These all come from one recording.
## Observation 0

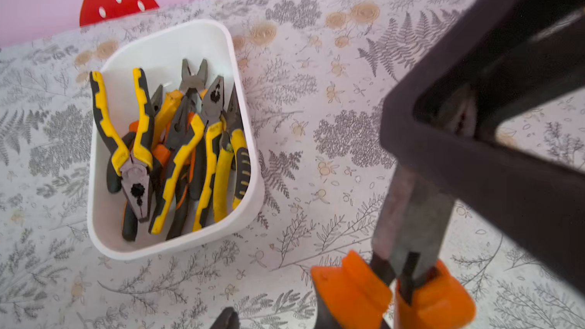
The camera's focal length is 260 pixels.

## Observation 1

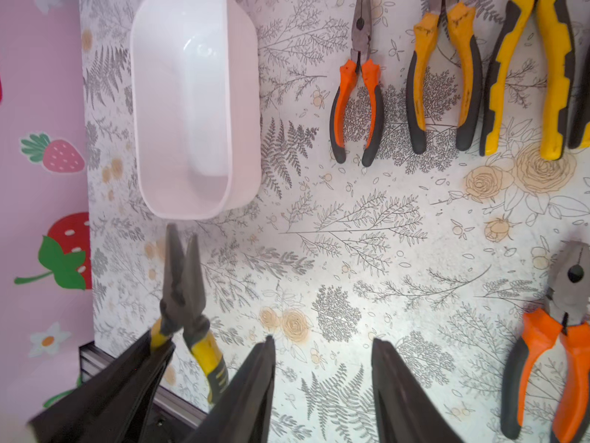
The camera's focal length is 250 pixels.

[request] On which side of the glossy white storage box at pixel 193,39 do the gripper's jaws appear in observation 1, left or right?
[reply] right
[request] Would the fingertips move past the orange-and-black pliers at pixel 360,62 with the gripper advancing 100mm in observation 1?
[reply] No
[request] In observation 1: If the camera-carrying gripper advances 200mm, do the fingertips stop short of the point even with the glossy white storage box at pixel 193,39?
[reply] Yes
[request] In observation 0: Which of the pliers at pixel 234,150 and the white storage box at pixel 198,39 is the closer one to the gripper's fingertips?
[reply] pliers
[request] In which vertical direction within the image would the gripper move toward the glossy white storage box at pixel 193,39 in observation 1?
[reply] up
